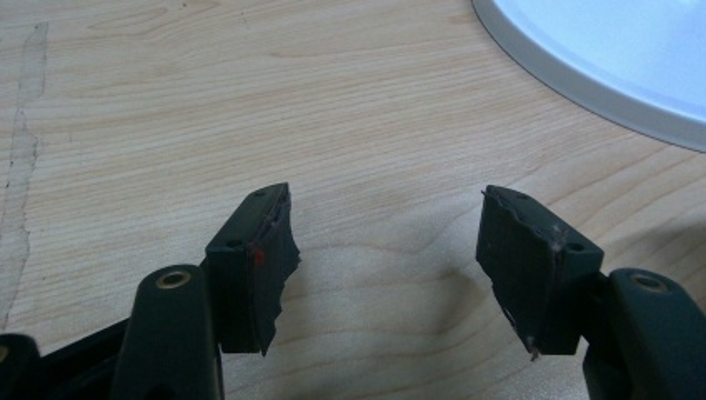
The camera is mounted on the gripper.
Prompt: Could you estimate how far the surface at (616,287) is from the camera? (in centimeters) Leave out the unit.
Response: 6.2

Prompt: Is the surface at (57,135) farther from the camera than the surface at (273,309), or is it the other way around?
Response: surface at (57,135)

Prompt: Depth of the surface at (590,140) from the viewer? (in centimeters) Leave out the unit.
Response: 14.1

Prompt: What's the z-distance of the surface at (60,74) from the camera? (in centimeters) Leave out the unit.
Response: 15.6

